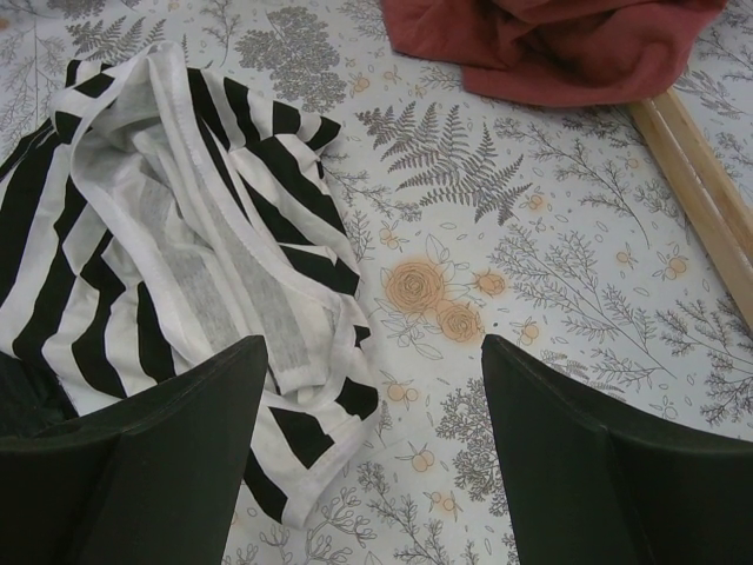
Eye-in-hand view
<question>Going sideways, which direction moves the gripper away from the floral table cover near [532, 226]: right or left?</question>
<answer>Left</answer>
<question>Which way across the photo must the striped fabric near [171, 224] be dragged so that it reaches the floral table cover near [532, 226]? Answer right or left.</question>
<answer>Right</answer>
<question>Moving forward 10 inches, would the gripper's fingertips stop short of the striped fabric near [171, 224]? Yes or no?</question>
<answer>No</answer>
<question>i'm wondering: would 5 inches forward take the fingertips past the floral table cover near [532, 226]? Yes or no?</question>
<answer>No</answer>
